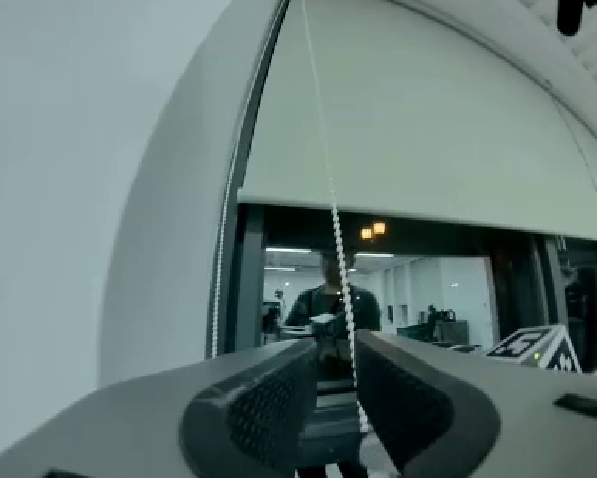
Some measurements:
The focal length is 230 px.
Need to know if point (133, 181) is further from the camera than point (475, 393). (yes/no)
Yes
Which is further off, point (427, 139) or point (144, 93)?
Point (427, 139)
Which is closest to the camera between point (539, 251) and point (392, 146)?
Point (392, 146)
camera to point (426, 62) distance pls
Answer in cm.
53.6 cm
